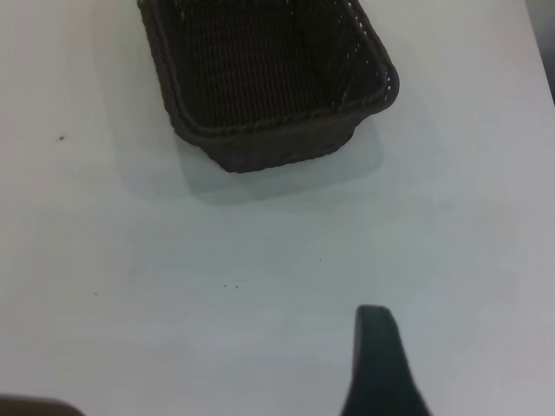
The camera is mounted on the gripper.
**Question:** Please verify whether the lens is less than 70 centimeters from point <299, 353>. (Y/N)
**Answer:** Y

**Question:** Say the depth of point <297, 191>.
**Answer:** about 51.1 centimeters

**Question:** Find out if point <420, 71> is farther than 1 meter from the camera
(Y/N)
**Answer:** N

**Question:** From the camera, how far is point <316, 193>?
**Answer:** about 51.1 centimeters

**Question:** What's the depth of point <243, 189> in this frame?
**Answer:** about 50.9 centimeters

